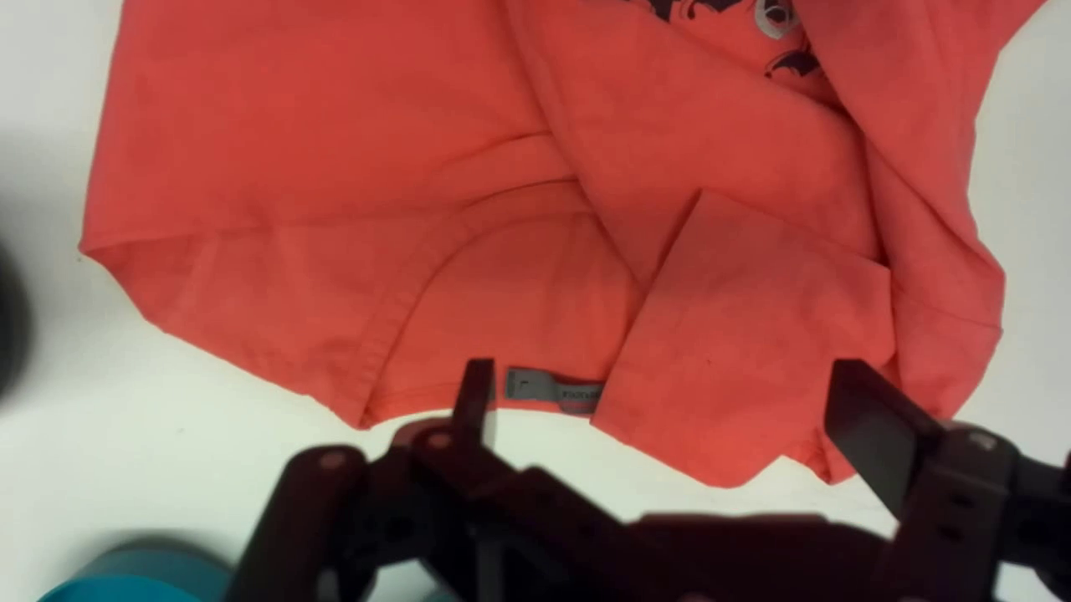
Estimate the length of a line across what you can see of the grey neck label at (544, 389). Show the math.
Actual size: about 3.9 cm
Endpoints: (506, 381), (599, 401)
Size in the image = sqrt((599 - 506)^2 + (401 - 381)^2) = 95 px
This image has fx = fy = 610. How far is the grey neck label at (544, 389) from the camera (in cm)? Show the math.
Distance = focal length * actual size / size in the image = 610 * 3.9 / 95 = 25.0 cm
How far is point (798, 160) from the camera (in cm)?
22.8
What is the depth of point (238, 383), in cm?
26.6
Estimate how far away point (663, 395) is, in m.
0.250
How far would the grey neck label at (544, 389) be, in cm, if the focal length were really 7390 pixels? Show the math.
Distance = focal length * actual size / size in the image = 7390 * 3.9 / 95 = 303.4 cm
